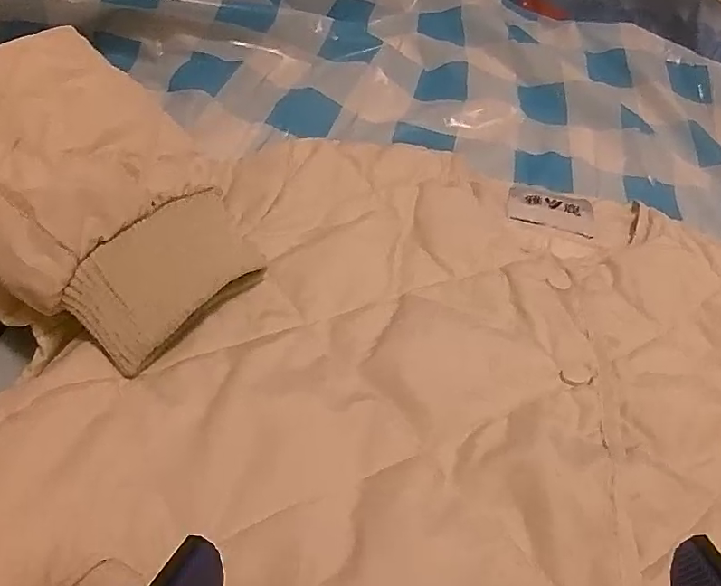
the blue-and-white checked plastic sheet located at (537, 95) distance to camera (meters): 0.539
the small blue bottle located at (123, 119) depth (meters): no small blue bottle in this image
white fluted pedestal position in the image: not in this picture
